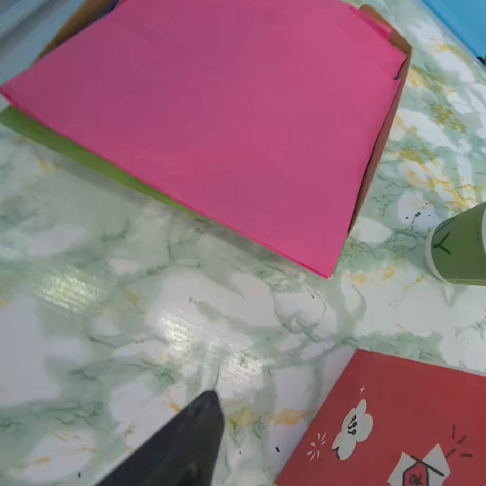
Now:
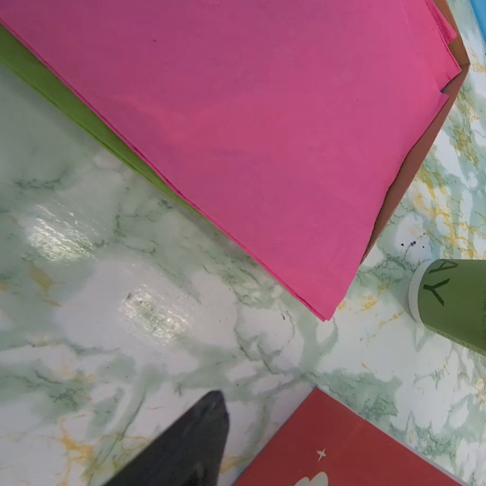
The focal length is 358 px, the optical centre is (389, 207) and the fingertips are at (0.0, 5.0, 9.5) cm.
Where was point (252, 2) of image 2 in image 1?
[211, 67]
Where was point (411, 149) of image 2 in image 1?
[379, 133]
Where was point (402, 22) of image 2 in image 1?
[339, 37]
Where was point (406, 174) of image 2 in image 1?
[377, 152]
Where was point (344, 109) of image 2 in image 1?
[304, 119]
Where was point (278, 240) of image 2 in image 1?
[269, 225]
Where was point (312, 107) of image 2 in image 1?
[275, 124]
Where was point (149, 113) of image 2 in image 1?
[159, 160]
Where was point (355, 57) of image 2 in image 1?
[302, 78]
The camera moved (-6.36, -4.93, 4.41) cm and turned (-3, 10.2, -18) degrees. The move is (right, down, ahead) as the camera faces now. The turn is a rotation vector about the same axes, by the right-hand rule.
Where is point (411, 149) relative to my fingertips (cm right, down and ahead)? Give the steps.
Match in image 1: (379, 133)
Lens distortion: small
Without the rotation = (379, 133) rotated by (3, -10.2, 18) degrees = (342, 103)
Parallax in x = 342 - 411 = -69 px
Pixels from centre = 342 - 389 = -47 px
Depth = (focal length * move right - pixels from centre * move ahead) / parallax = (358 * (-6.36) - (-47) * 4.41) / (-69) = (-2276.88 - (-207.27)) / (-69) = -2069.61 / (-69) = 30.0 cm
Right of the camera: about 1.9 cm
Down from the camera: about -4.5 cm
From the fingertips = (right, down, depth) - fingertips = (1.9, -4.5, 30.0) - (0.0, 5.0, 9.5) = (1.9, -9.5, 20.5) cm
Between the fingers? no
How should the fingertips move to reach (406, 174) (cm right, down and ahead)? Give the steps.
Match in image 1: (377, 152)
Lens distortion: small
Without the rotation = (377, 152) rotated by (3, -10.2, 18) degrees = (334, 121)
Parallax in x = 334 - 406 = -72 px
Pixels from centre = 334 - 389 = -55 px
Depth = (focal length * move right - pixels from centre * move ahead) / parallax = (358 * (-6.36) - (-55) * 4.41) / (-72) = (-2276.88 - (-242.55)) / (-72) = -2034.33 / (-72) = 28.3 cm
Right of the camera: about 1.4 cm
Down from the camera: about -2.4 cm
From the fingertips = (right, down, depth) - fingertips = (1.4, -2.4, 28.3) - (0.0, 5.0, 9.5) = (1.4, -7.4, 18.8) cm
Between the fingers? no
